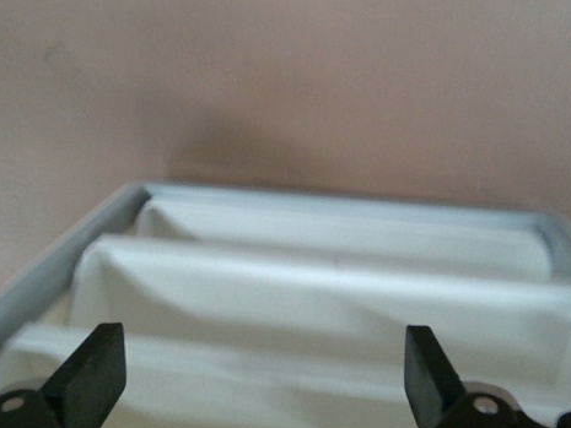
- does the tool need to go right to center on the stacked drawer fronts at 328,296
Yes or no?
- Yes
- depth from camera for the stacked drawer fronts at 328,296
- 24.3 centimeters
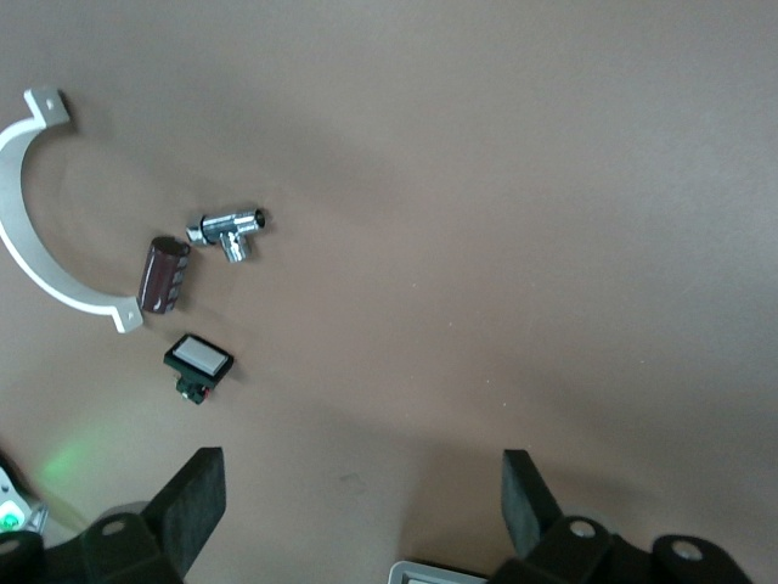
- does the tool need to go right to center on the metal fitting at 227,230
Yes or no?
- No
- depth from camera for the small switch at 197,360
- 40.6 centimeters
